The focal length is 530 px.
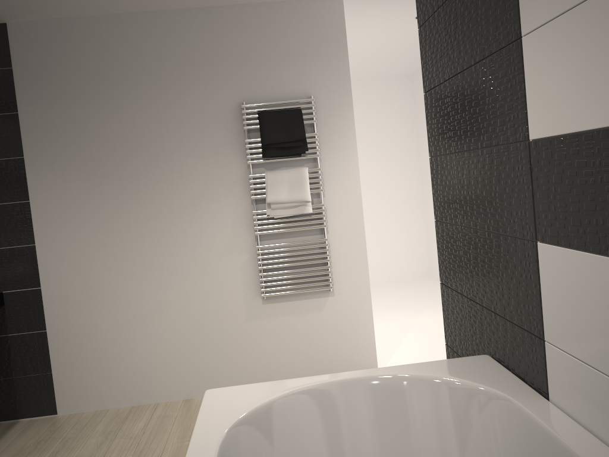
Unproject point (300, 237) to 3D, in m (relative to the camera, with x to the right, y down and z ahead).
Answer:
(-0.03, 0.18, 3.49)

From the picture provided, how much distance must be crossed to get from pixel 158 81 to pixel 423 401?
257 centimetres

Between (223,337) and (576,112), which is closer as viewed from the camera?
(576,112)

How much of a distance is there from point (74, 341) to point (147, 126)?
1.47 metres

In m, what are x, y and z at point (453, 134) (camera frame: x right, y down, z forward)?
(0.57, -0.29, 2.01)

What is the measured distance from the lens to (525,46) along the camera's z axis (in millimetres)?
1415

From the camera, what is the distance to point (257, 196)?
134 inches

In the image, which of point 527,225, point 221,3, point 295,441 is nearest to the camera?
point 527,225

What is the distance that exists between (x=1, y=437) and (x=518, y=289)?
3.16 metres

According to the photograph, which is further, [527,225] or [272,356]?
[272,356]

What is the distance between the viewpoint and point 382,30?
14.3 ft

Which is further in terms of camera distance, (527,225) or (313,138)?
(313,138)

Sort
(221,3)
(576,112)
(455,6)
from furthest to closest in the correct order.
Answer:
1. (221,3)
2. (455,6)
3. (576,112)

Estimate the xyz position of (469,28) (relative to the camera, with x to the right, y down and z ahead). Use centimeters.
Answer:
(55, -61, 176)

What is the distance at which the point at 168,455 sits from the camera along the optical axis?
2.76 meters

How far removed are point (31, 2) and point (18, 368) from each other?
2259 mm

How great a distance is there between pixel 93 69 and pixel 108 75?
0.10 m

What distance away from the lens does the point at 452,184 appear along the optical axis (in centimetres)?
208

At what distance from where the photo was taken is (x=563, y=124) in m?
1.28

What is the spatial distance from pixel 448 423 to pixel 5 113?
3.13 metres

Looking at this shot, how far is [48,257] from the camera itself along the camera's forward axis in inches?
133

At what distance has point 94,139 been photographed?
11.0 feet

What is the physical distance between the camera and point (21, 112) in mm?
3325
